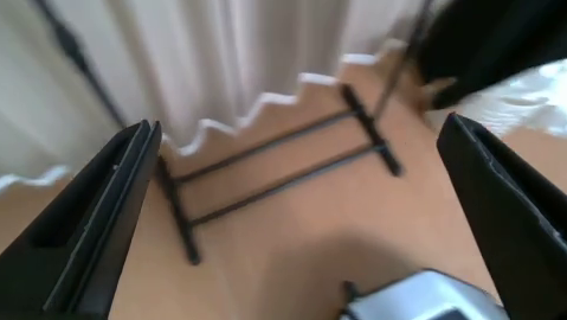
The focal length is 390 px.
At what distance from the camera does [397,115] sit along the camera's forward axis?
1477 mm

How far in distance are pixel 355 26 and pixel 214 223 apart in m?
0.80

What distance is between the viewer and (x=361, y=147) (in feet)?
4.63

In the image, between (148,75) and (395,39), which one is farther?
(395,39)

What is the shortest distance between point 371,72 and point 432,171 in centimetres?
46.6

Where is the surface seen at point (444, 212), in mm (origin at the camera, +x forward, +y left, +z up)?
(1317, -539, -176)

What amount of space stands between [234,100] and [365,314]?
29.55 inches

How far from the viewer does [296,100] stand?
1.50 m

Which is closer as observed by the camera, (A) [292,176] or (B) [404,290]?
(B) [404,290]

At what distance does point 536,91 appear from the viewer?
115.2cm

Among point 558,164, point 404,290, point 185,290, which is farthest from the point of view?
point 558,164

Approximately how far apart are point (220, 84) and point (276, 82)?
27.1 centimetres

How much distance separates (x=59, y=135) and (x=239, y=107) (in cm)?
56.9

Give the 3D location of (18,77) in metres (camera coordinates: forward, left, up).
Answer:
(0.889, 0.635, 0.197)

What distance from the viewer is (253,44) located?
1.15 m

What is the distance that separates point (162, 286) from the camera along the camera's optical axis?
1182 millimetres

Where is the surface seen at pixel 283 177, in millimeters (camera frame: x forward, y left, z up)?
(1357, 1, -58)

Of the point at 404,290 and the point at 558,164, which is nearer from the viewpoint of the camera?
the point at 404,290

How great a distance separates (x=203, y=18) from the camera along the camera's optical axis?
3.076 feet

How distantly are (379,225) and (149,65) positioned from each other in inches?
34.05

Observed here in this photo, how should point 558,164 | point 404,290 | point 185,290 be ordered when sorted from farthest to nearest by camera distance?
point 558,164, point 185,290, point 404,290

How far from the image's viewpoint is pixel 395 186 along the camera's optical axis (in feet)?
4.44

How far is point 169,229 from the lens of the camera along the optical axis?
1266mm
